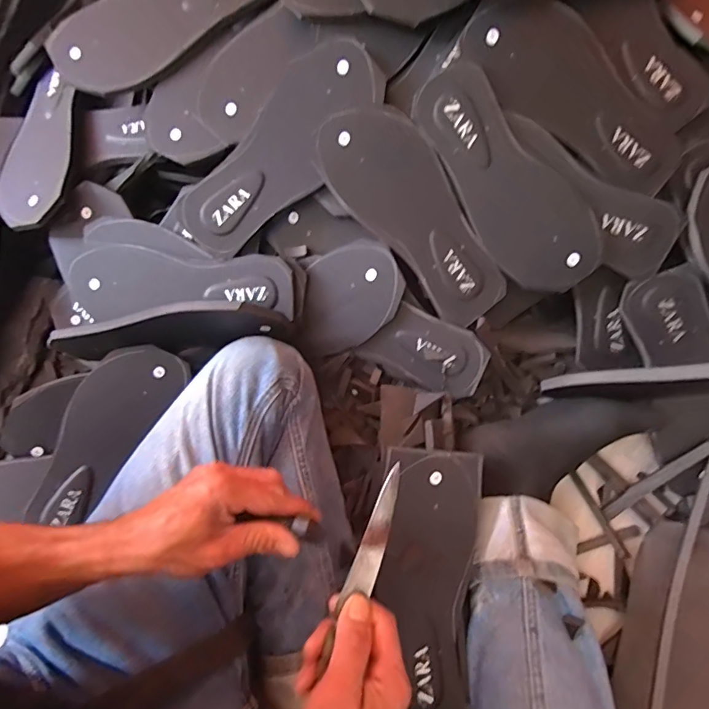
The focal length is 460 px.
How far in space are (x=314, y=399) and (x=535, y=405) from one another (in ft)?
0.88

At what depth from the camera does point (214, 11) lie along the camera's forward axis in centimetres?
48.1

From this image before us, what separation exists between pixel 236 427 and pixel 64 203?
12.94 inches

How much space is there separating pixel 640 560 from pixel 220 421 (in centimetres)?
44.2

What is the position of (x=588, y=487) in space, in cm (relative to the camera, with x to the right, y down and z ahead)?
(26.5, 15.0, 51.8)

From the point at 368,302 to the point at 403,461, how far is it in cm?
17.2

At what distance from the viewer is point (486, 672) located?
0.41 metres

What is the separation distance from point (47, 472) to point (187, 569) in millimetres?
302

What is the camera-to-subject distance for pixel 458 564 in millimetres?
445

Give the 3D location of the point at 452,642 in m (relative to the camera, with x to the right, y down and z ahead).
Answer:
(0.092, 0.271, 0.431)

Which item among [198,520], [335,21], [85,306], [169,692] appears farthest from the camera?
[85,306]

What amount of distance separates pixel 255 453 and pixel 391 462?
0.14 meters

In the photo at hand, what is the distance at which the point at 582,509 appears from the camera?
517 millimetres

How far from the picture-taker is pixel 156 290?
517 mm

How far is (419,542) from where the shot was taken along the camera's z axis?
45.2 centimetres

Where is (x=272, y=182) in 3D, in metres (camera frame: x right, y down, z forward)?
(-0.085, -0.179, 0.476)

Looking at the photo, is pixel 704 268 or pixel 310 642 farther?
pixel 704 268

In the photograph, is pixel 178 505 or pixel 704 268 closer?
pixel 178 505

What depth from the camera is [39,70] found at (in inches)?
21.95

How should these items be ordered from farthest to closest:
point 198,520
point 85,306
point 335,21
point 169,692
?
1. point 85,306
2. point 335,21
3. point 169,692
4. point 198,520

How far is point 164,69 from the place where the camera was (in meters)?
0.48

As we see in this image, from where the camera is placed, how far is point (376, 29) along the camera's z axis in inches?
17.80
